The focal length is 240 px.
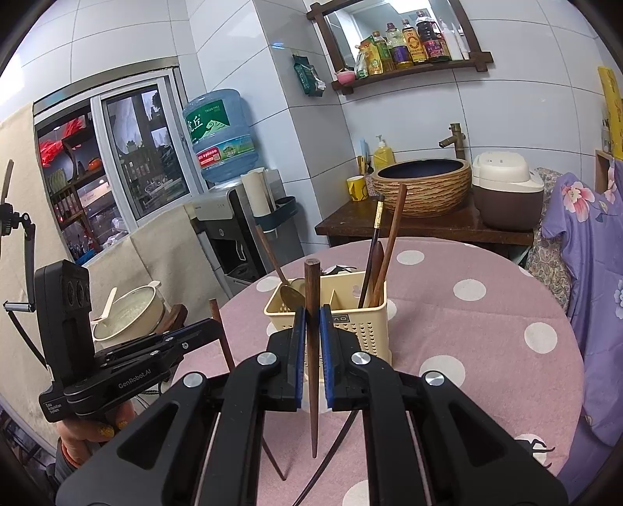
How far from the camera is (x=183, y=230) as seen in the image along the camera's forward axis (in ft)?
3.281

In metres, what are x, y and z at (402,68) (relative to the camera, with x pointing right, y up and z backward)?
(0.369, 0.748, -0.715)

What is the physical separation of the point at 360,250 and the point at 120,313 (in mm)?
796

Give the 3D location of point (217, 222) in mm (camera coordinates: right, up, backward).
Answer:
(-392, 121, -939)

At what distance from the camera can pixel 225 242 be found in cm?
103.9

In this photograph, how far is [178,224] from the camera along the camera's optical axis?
98.0 centimetres

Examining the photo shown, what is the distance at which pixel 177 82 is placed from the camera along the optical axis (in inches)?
33.17

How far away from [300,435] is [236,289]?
3.184 ft

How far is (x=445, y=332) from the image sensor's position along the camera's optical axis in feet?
1.096

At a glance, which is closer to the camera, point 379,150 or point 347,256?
point 347,256

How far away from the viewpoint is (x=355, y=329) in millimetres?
252

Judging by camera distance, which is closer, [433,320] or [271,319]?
[271,319]

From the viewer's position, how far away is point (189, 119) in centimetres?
76.4

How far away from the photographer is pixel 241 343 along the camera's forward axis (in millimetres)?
454

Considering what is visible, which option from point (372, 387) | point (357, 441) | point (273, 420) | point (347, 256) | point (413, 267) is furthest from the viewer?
point (347, 256)

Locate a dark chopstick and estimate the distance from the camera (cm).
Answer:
(331, 448), 22.4 cm

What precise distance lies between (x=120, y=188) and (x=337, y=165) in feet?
3.229

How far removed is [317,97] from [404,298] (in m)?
0.920
